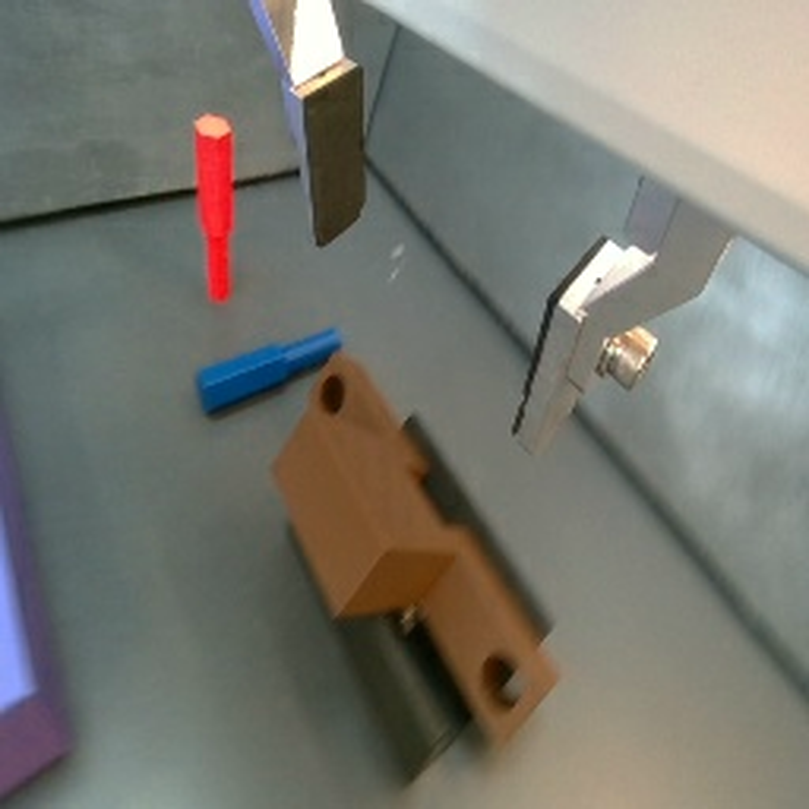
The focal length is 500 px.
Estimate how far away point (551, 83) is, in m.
0.07
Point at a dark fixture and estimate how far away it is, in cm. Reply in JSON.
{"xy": [406, 690], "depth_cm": 20.3}
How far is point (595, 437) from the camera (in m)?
0.38
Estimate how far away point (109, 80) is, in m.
0.40
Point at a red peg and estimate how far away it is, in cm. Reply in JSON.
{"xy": [216, 206], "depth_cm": 33.0}
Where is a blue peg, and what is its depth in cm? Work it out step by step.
Location: (267, 374)
Edge pixels: (200, 394), (340, 344)
Apparent span = sqrt((340 - 200)**2 + (394 - 344)**2) = 149 px
Physical span ~ 10.0 cm
Distance = focal length * physical span / apparent span = 500 * 10.0 / 149 = 33.6 cm
